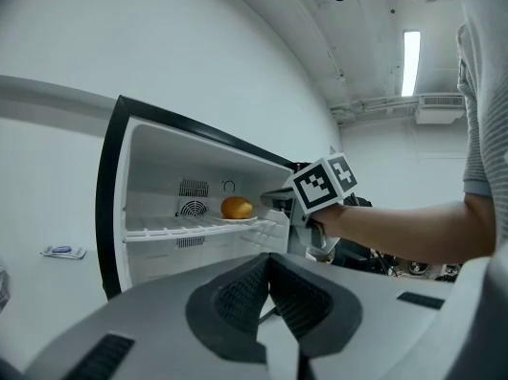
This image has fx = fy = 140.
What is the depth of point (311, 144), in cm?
203.9
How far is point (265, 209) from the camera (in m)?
0.444
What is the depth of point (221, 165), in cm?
37.3
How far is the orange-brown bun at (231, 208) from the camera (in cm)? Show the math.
Actual size ~ 8.1 cm
Edges: (220, 208), (252, 208)
Apparent size = 252 - 220 = 32 px
Distance from the camera = focal length * actual size / apparent size = 140 * 8.1 / 32 = 35.4 cm
